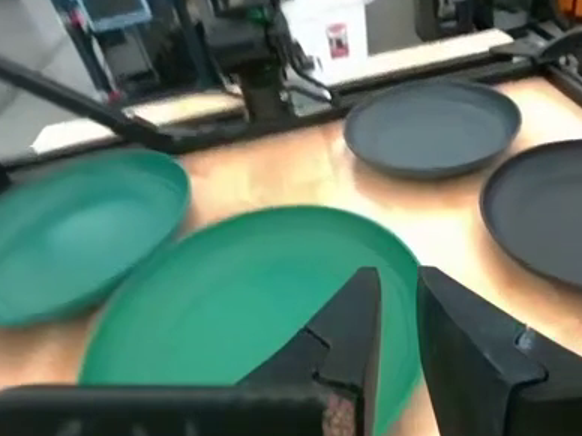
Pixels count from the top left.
distance between the spot at pixel (320,325) and the spot at pixel (266,63) (inches) = 22
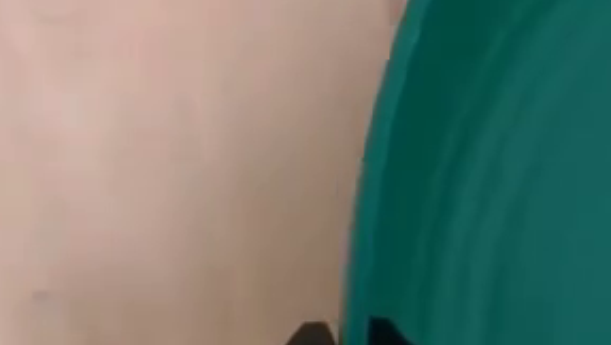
distance between the spot at pixel (411,133) and the spot at pixel (360,18) (inches) = 2
